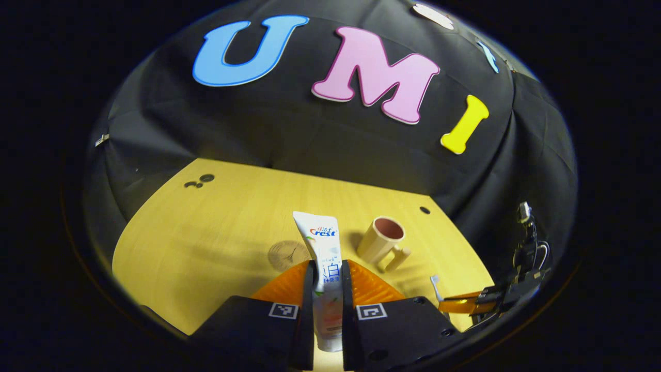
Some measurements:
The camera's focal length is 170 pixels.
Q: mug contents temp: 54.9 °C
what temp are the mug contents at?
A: 54.9 °C
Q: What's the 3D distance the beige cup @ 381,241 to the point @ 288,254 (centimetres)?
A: Somewhere around 19.5 cm.
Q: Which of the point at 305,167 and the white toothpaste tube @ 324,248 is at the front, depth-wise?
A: Looks like the white toothpaste tube @ 324,248.
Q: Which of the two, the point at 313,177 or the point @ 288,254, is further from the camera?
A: The point at 313,177, by depth.
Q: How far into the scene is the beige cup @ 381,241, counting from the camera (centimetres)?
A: The camera is 30.4 cm from the beige cup @ 381,241.
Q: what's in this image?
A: A fisheye view of a gripper holding a Crest toothpaste tube over a table with a mug on it, with big colourful letters on a black curtain behind.
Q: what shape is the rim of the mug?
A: Round
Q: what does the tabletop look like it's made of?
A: Light wood or wood laminate
